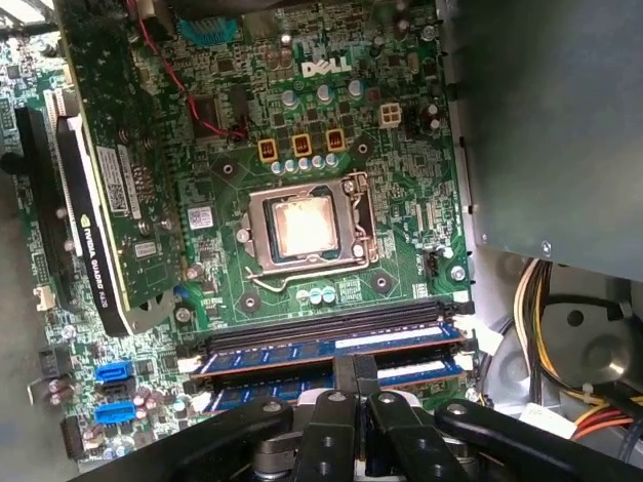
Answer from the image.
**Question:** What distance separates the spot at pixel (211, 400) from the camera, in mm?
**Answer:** The camera is 214 millimeters from the spot at pixel (211, 400).

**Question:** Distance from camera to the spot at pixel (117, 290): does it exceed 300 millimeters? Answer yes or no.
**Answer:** no

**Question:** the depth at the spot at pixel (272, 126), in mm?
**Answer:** Approximately 222 millimeters.

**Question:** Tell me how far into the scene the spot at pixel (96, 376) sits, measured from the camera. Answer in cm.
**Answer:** About 22.4 centimeters.

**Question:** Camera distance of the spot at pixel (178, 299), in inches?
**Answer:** Around 9.0 inches.

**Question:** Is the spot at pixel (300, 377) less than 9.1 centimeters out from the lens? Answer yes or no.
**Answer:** no

